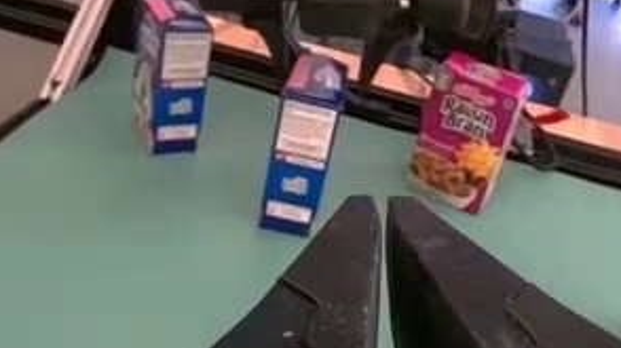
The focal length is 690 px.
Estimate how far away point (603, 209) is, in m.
0.65
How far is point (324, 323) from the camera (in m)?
0.07
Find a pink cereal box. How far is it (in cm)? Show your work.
Pixel: (472, 108)
Opposite edges: (439, 196), (489, 66)
Apparent span = √((489 − 439)² + (196 − 66)²) = 139 px
Physical span ≈ 12.3 cm
Distance = focal length × physical span / apparent span = 690 × 12.3 / 139 = 61.1 cm
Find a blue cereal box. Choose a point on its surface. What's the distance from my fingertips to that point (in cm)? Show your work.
Where the fingertips would meet: pixel (397, 233), depth ≈ 10.9 cm
Blue cereal box: pixel (317, 85), depth ≈ 48.8 cm
Forward = object depth − fingertip depth = 48.8 − 10.9 = 37.9 cm
Right of the fingertips ≈ -1.9 cm
Down from the fingertips ≈ -4.0 cm
Total distance = √(forward² + right² + down²) = √(37.9² + (-1.9)² + (-4.0)²) = 38.2 cm
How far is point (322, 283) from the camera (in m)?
0.07
